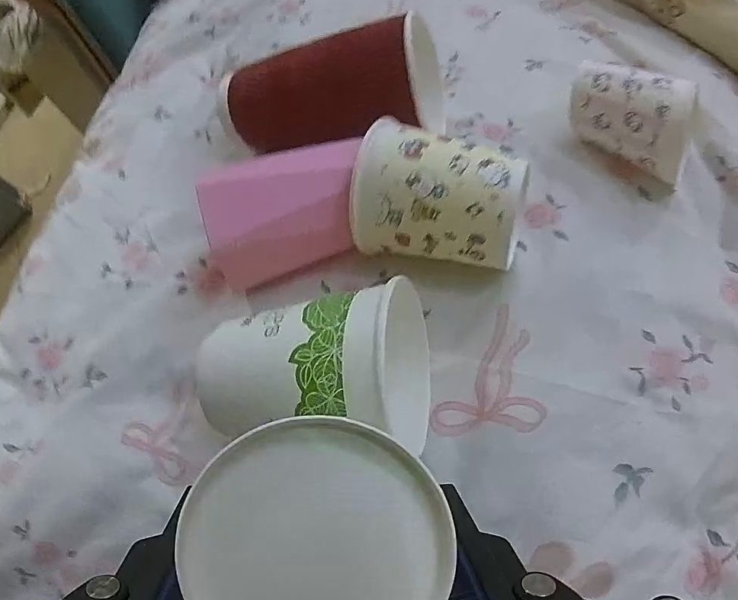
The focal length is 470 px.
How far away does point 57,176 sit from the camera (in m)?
1.28

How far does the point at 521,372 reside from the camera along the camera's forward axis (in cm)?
20.1

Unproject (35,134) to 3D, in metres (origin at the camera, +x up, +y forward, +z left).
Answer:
(0.773, 1.540, 1.365)

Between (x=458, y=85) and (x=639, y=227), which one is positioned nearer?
(x=639, y=227)

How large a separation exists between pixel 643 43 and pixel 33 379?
20.53 inches

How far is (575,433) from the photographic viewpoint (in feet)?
0.60

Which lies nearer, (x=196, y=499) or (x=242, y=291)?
(x=196, y=499)

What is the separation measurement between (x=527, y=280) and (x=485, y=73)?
7.22 inches

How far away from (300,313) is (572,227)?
0.511 feet

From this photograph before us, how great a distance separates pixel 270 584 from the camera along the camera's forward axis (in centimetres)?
6.9

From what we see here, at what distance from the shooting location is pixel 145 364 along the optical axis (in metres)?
0.24

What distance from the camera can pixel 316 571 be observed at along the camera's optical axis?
0.07m

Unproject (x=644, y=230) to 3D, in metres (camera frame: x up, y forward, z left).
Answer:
(0.044, 0.228, -0.153)

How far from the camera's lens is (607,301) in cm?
21.1

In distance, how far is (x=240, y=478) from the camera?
81mm

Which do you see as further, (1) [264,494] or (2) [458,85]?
(2) [458,85]

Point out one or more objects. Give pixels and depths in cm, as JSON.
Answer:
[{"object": "bed", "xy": [681, 479], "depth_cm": 16.2}, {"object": "white cup", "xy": [314, 551], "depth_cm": 7.4}]

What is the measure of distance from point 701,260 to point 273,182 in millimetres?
228
